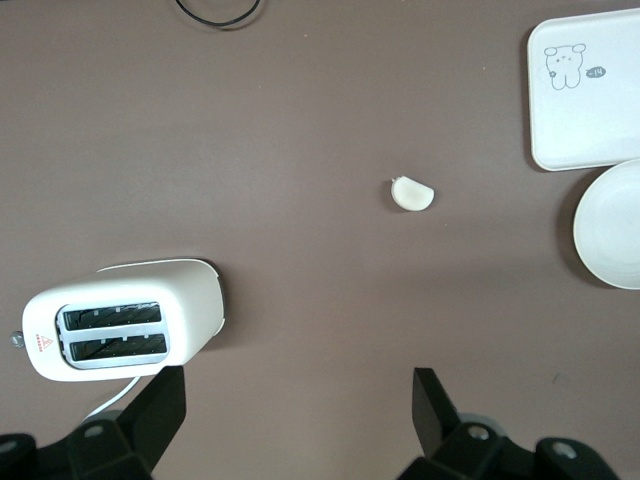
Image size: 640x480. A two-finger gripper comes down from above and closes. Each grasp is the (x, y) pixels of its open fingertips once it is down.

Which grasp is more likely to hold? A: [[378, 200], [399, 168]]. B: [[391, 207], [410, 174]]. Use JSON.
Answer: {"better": "B", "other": "slips"}

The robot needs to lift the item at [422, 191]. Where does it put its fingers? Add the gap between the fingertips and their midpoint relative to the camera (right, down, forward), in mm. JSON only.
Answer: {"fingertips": [[399, 213], [417, 177]], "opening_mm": 62, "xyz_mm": [134, -77, 607]}

